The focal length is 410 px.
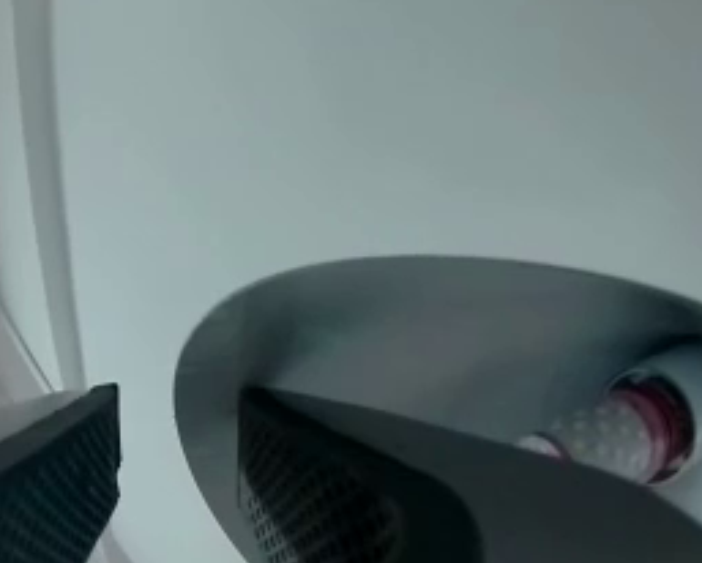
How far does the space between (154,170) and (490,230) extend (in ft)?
1.283

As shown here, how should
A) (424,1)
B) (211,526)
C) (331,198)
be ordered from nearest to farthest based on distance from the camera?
(424,1) < (331,198) < (211,526)

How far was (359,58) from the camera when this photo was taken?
28.7 cm

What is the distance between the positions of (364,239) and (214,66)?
220 millimetres

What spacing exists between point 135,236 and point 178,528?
758mm

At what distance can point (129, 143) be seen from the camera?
1.552 feet

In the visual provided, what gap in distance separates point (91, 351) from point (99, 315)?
16.6cm

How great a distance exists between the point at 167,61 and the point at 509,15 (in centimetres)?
34.3

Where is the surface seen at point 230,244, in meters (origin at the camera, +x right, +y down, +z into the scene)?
(-0.128, -0.038, 0.440)

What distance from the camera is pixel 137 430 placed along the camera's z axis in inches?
32.23

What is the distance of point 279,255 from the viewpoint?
16.05 inches

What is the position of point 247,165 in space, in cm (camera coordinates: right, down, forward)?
(-9.6, -11.1, 38.3)

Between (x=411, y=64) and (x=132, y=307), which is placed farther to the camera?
(x=132, y=307)

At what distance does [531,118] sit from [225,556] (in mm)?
906

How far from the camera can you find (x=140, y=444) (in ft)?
2.766

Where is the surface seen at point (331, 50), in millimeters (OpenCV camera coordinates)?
(-5, -174, 293)

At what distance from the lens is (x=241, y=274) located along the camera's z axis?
17.65 inches

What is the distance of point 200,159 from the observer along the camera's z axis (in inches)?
16.30

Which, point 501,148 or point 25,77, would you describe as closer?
point 501,148

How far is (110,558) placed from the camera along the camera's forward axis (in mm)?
1635

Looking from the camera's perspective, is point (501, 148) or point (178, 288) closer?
point (501, 148)

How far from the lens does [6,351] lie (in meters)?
1.323

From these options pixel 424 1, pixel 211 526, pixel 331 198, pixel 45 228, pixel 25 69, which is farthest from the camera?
pixel 211 526
